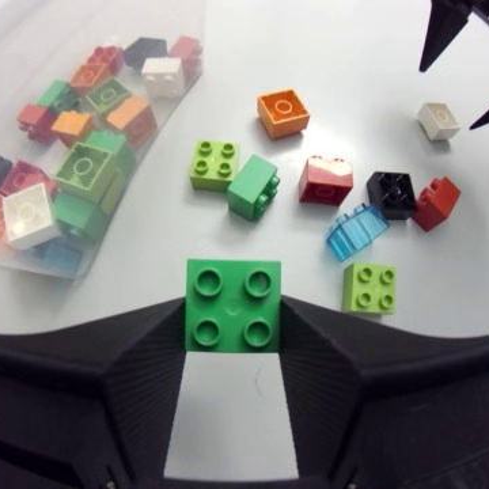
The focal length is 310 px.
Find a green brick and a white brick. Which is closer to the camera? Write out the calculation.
Green brick: pixel (234, 306), depth: about 9.6 cm
White brick: pixel (438, 120), depth: about 22.8 cm
Depths: 9.6 < 22.8
Answer: green brick
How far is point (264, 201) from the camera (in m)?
0.191
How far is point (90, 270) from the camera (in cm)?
20.4
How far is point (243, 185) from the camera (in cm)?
19.1
